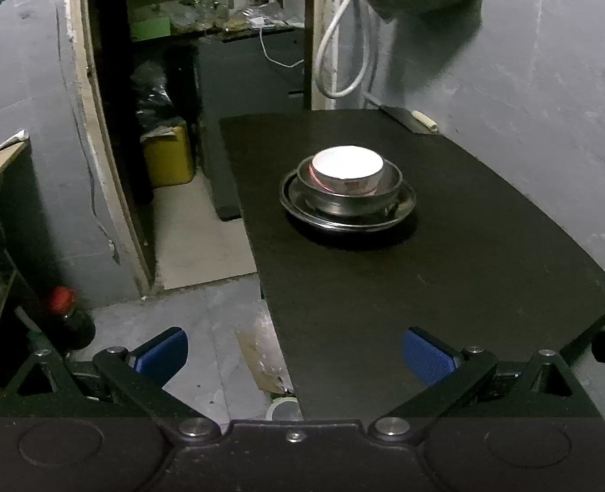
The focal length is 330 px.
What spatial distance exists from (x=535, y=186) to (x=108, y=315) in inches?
57.76

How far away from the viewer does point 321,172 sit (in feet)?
1.236

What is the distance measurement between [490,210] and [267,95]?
1.123 metres

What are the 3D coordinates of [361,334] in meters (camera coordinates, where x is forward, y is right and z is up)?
(0.291, 0.054, -0.079)

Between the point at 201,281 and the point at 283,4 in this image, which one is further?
the point at 283,4

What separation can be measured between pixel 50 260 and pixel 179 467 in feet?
4.343

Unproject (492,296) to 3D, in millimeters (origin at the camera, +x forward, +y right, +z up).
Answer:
(325, 211, -55)

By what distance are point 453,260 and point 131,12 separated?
223.7 centimetres

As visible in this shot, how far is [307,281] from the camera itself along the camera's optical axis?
1.114ft

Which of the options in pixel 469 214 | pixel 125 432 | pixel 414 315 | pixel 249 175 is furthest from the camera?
pixel 249 175

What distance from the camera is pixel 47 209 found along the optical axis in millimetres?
884

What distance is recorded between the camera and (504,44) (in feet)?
1.472

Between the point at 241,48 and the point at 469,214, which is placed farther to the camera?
the point at 241,48

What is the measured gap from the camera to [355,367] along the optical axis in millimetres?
264

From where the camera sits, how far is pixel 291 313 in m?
0.307

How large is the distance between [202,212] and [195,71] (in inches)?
29.85

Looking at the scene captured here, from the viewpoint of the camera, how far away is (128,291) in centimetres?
123.0

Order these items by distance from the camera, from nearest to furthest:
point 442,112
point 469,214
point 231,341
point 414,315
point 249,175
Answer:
1. point 414,315
2. point 469,214
3. point 249,175
4. point 442,112
5. point 231,341

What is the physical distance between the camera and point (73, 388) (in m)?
0.062

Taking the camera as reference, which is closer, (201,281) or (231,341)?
(231,341)

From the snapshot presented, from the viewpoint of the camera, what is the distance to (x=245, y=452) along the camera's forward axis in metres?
0.052

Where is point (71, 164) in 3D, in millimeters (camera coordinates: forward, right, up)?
(844, -725, 257)

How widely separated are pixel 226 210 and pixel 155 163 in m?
0.579
